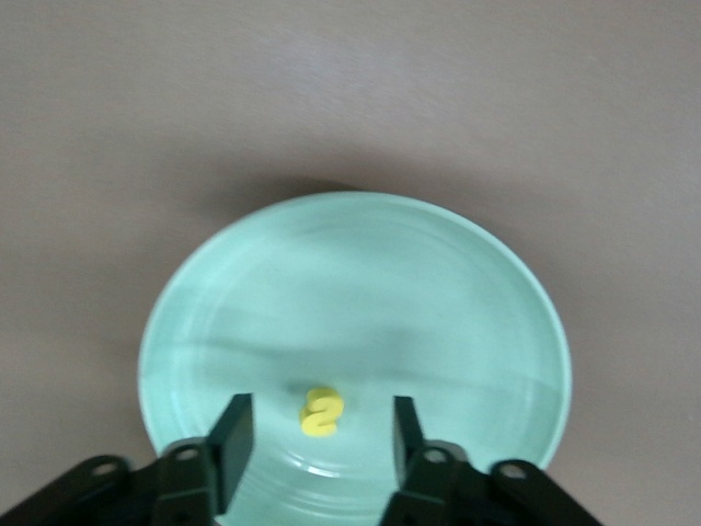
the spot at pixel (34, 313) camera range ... 21.0 cm.
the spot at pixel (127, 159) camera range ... 18.8 cm.
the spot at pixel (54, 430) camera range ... 22.9 cm.
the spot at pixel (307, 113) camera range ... 18.2 cm.
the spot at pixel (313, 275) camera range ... 19.8 cm.
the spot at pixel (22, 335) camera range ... 21.3 cm.
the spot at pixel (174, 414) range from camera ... 20.4 cm.
